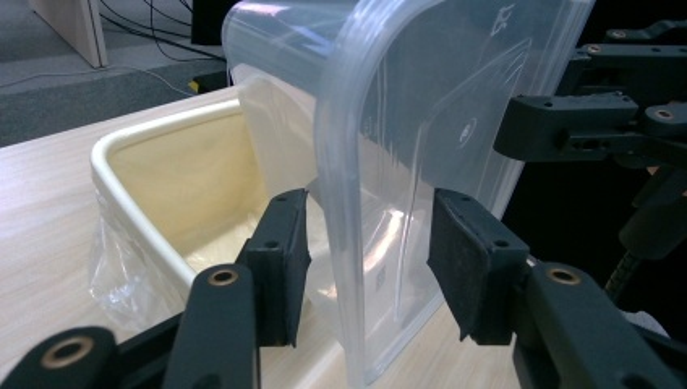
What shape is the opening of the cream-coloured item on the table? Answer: Rectangular
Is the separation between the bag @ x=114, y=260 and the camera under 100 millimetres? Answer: No
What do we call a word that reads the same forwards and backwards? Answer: A word that reads the same both ways is called a palindrome.
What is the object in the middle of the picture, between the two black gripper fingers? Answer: A clear plastic container
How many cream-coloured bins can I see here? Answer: One
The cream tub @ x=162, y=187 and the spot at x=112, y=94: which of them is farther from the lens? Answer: The spot at x=112, y=94
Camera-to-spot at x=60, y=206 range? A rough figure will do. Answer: 353 millimetres
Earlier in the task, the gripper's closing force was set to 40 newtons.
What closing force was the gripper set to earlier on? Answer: 40 newtons
